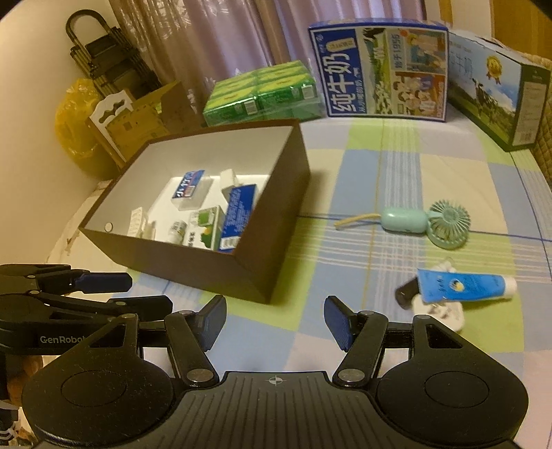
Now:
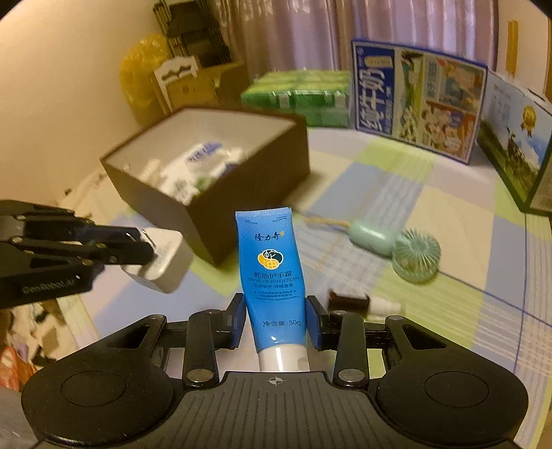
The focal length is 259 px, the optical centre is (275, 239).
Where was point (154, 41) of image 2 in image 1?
[80, 86]
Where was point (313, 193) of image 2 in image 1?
[324, 193]
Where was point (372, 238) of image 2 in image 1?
[406, 221]
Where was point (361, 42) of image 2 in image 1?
[318, 29]
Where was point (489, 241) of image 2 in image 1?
[493, 188]
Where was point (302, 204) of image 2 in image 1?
[320, 208]
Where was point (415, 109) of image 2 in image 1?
[386, 83]
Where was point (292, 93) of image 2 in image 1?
[257, 97]
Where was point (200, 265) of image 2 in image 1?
[248, 307]
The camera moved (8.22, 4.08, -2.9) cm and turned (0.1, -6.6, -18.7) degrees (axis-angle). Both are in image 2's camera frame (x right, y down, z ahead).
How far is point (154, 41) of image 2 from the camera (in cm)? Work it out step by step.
Same point in image 1: (80, 86)
Lens distortion: too large to triangulate
Depth by eye ≈ 113.6 cm
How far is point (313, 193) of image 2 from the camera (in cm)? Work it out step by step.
Same point in image 1: (324, 193)
Lens distortion: small
With the camera's turn undone = (324, 193) rotated by (-0.1, 6.6, 18.7) degrees = (368, 216)
Shift in x = 368 - 313 = 55 px
Pixels from centre = 368 - 275 = 93 px
Depth = (focal length × move right - pixels from centre × move ahead) / shift = (259 × 8.22 - 93 × (-2.9)) / 55 = (2128.98 - (-269.7)) / 55 = 2398.68 / 55 = 43.6 cm
